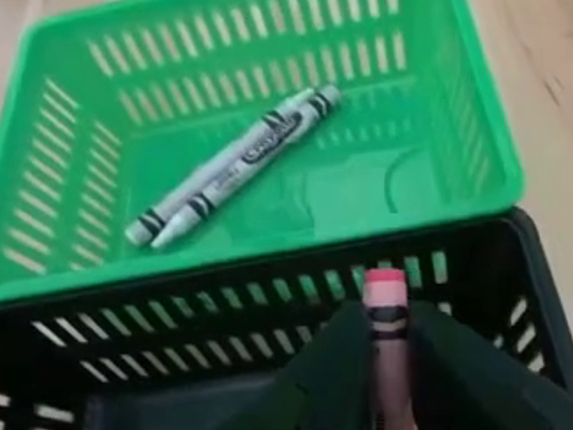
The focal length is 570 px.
### how far between the grey crayon at (231, 173) and pixel (330, 134)
(Unit: cm)
4.2 cm

### Give a pixel on the green tray, and its distance along the optical axis in cm.
(96, 113), 23.3 cm

### Camera-to-pixel (154, 351) range in cm?
17.3 cm

